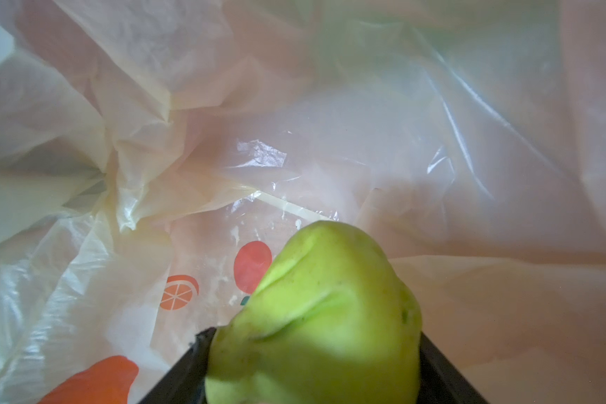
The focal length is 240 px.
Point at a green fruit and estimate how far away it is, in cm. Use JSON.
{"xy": [321, 290], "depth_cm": 7.2}
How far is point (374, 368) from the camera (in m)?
0.067
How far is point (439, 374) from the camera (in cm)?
6.8
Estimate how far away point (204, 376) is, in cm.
7.8
